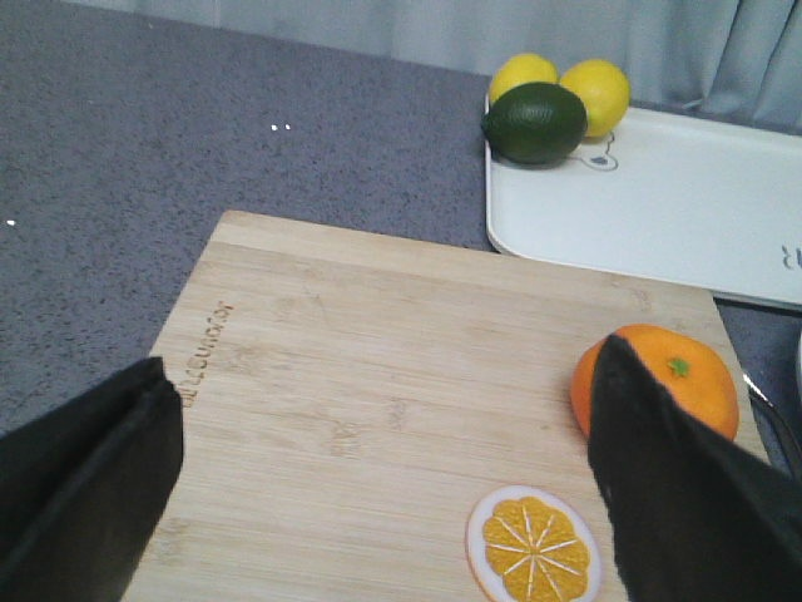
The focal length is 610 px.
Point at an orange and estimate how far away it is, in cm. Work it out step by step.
Position in the image: (533, 552)
Opposite edges: (468, 543), (594, 543)
Apparent size = 594 - 468 = 126 px
True size: about 5.6 cm
Distance from the camera = focal length * true size / apparent size = 610 * 5.6 / 126 = 27.1 cm
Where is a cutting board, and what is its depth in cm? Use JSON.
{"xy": [371, 381], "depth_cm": 32.0}
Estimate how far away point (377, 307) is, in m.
0.36
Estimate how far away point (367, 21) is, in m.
0.64
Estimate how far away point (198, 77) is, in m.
0.57
